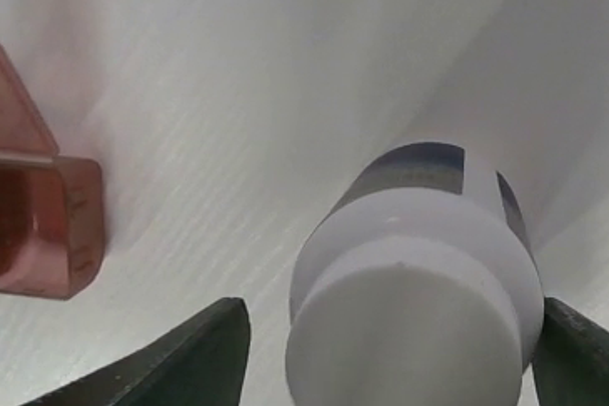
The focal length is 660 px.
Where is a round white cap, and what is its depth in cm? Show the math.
Position in the image: (404, 343)
Edges: (287, 355), (521, 355)
Apparent size = 521 − 287 = 234 px
Real size ≈ 3.8 cm
Depth = focal length × real size ÷ apparent size = 660 × 3.8 ÷ 234 = 10.7 cm
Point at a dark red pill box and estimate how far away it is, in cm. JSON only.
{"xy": [0, 209], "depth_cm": 17.9}
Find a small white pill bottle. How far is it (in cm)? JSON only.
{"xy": [414, 283], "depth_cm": 10.2}
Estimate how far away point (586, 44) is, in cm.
16.8
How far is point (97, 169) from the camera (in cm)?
19.1
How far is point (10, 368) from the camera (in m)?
0.219
